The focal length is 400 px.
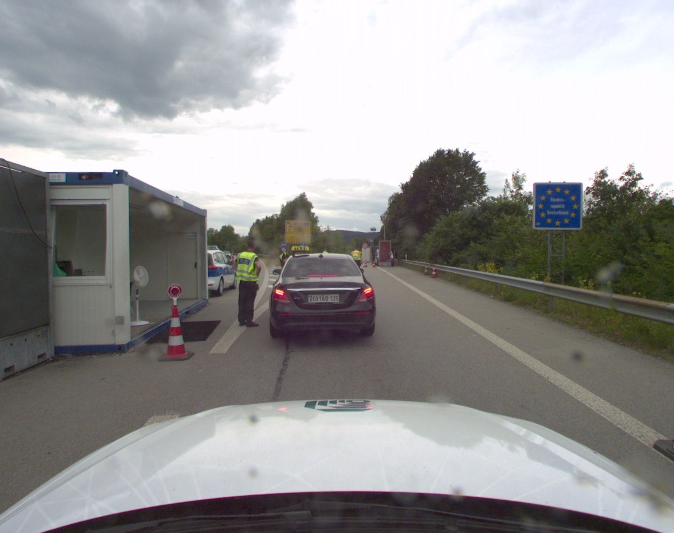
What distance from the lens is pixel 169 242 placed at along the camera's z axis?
39.3 feet

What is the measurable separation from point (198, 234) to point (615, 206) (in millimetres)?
13355

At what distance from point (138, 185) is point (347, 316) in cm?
412

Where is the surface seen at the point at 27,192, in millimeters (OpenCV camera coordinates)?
(-4335, -1034, 5514)

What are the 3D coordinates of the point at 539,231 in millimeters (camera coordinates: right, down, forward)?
(7763, -1337, 15429)

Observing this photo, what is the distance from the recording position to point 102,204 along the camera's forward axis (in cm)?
613

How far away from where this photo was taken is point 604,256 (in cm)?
1222

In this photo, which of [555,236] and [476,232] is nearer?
[555,236]

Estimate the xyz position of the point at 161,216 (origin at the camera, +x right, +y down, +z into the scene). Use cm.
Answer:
(-525, -149, 1188)

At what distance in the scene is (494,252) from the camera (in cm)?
1971

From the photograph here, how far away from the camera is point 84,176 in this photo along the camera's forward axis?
6.10m

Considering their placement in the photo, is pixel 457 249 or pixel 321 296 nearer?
pixel 321 296

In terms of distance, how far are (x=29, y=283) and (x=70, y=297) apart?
2.43 ft

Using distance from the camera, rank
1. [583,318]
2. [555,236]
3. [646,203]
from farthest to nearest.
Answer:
[555,236] > [646,203] > [583,318]

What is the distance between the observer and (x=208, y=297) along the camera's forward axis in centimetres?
1219

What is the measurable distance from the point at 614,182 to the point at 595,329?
25.8 feet

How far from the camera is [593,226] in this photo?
13.6 metres

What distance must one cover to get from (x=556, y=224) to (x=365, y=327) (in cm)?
926

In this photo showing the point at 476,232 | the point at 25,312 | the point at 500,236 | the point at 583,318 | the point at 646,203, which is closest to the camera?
the point at 25,312

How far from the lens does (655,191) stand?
14.0 metres

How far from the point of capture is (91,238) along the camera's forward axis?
975 centimetres

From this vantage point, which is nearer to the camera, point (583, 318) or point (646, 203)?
point (583, 318)

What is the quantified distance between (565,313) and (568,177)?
235 inches
